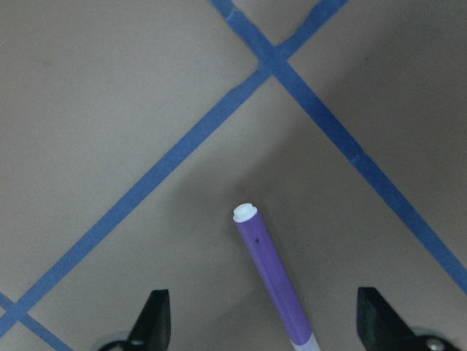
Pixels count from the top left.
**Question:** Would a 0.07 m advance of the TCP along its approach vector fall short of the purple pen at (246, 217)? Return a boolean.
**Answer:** False

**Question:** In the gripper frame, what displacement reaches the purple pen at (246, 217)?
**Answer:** Left: 0.006 m; up: 0.031 m; forward: 0.035 m

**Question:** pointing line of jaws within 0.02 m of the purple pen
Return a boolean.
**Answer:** False

